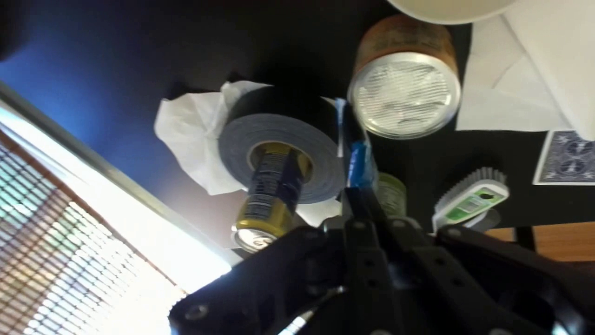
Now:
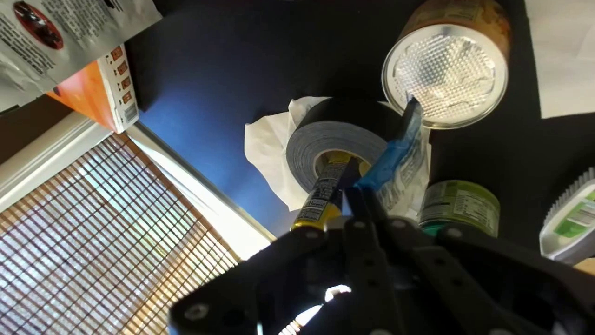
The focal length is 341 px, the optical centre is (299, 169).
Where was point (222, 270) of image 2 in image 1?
[95, 245]
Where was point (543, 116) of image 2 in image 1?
[456, 128]
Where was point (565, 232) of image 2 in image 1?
[453, 217]
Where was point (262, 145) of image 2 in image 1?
[179, 123]
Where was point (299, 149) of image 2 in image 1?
[235, 137]
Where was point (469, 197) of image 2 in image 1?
[388, 188]
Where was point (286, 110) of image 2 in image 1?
[216, 90]
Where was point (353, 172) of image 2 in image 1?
[294, 165]
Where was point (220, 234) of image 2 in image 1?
[88, 204]
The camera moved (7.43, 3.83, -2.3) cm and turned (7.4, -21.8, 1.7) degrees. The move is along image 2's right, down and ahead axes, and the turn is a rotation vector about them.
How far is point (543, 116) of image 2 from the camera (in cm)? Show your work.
Match in image 1: (456, 128)
Lens distortion: small
Without the rotation = (456, 128) rotated by (-7.4, 21.8, -1.7) degrees = (654, 159)
Parallax in x = 654 − 543 = 111 px
Pixels from centre = 654 − 299 = 355 px
Depth = (focal length × move right − pixels from centre × move ahead) ÷ parallax = (341 × 7.43 − 355 × (-2.3)) ÷ 111 = (2533.63 − (-816.5)) ÷ 111 = 3350.13 ÷ 111 = 30.2 cm
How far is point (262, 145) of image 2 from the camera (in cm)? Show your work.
Match in image 1: (179, 123)
Lens distortion: small
Without the rotation = (179, 123) rotated by (-7.4, 21.8, -1.7) degrees = (313, 171)
Parallax in x = 313 − 262 = 51 px
Pixels from centre = 313 − 299 = 14 px
Depth = (focal length × move right − pixels from centre × move ahead) ÷ parallax = (341 × 7.43 − 14 × (-2.3)) ÷ 51 = (2533.63 − (-32.2)) ÷ 51 = 2565.83 ÷ 51 = 50.3 cm
